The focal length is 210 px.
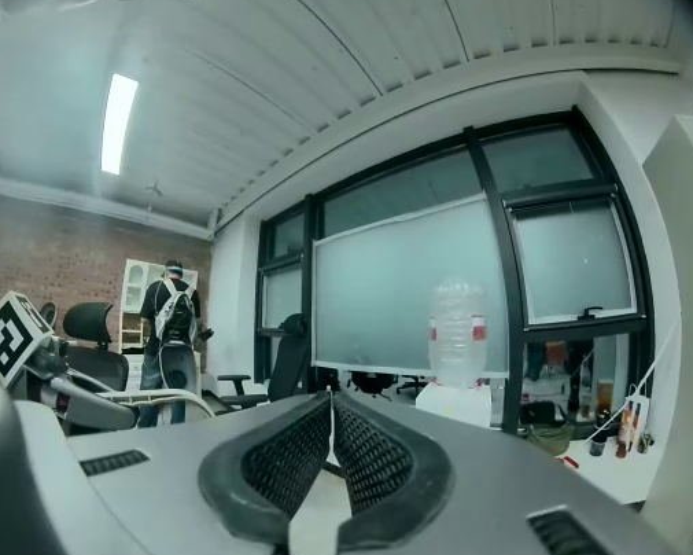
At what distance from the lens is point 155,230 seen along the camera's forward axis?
7.707 ft

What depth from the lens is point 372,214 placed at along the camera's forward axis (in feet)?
6.29

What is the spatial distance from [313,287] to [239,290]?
1.06 m

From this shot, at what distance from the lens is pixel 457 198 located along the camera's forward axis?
1484mm

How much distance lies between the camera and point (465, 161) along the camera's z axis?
4.874ft

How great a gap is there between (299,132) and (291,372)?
2.10m

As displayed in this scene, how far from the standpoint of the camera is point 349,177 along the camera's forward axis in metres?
2.04

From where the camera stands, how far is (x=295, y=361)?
3.890 feet

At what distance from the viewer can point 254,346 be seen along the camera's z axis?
7.935 ft

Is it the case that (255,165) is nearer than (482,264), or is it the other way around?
(482,264)

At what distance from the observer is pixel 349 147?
168.8cm

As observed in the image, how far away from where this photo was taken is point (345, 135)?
5.402ft

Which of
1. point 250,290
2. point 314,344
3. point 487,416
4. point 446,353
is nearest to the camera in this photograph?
point 487,416

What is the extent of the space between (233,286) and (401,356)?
2166mm

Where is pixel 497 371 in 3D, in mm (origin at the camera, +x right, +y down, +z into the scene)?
(967, 578, 1088)

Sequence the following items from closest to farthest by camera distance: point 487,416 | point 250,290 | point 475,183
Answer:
1. point 487,416
2. point 475,183
3. point 250,290

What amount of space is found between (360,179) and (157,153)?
2.22m

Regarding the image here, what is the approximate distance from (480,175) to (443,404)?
1459mm

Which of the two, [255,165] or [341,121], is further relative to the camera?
[255,165]

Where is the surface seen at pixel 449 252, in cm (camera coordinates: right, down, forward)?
(73.9, -18.7, 141.9)

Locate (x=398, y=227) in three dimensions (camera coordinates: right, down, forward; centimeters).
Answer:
(43.1, -41.5, 168.0)

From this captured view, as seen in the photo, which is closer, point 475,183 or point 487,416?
point 487,416

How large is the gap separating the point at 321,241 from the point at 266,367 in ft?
5.79
